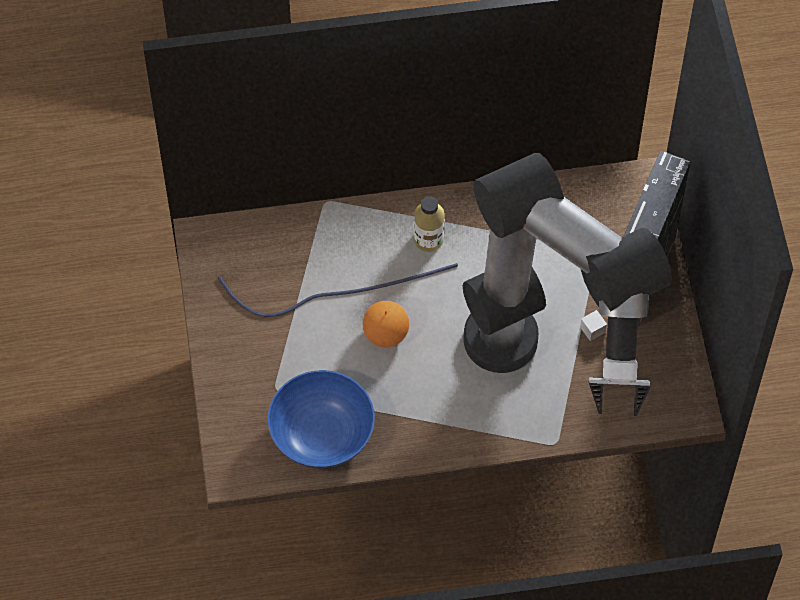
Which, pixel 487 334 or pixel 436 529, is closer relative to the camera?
pixel 487 334

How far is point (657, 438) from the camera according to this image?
4.301 meters

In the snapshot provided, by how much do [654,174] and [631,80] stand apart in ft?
1.477

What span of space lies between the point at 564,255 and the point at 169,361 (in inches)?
67.13

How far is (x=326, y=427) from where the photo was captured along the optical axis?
4.306 metres

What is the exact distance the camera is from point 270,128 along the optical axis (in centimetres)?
460.1

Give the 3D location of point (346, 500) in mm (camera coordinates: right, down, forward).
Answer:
(-114, 426, 5246)

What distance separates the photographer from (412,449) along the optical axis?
4291 millimetres

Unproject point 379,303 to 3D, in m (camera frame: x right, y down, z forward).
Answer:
(-0.036, 0.006, 4.350)

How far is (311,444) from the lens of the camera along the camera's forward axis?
14.075 ft

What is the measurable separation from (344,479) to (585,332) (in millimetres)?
511

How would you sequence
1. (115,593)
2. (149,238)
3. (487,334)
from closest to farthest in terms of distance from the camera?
1. (487,334)
2. (115,593)
3. (149,238)

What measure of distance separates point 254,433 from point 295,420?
75 millimetres

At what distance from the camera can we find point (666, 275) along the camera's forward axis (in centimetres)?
386.9

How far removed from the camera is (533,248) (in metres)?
4.045

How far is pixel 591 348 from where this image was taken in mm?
4385
